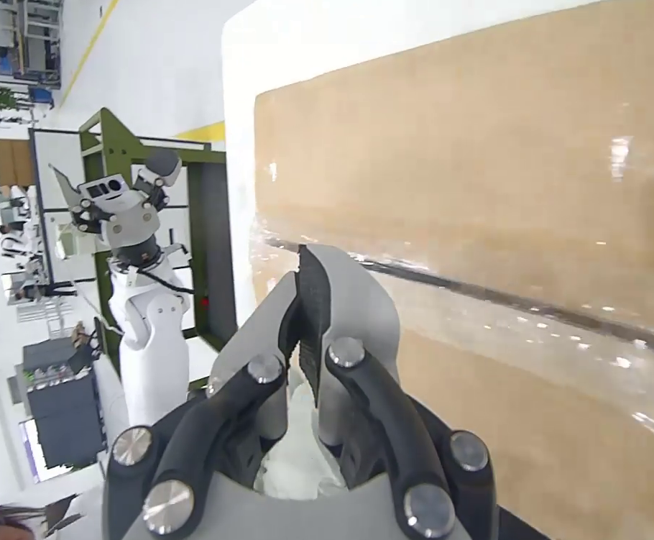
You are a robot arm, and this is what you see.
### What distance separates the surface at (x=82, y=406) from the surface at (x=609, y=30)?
The distance is about 639.0 cm.

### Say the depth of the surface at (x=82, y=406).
I'd estimate 480.6 cm.

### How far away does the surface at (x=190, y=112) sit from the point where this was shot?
The depth is 203.8 cm.

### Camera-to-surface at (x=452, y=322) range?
19.0 cm from the camera.

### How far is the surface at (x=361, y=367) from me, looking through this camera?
The surface at (x=361, y=367) sits about 8.1 cm away.

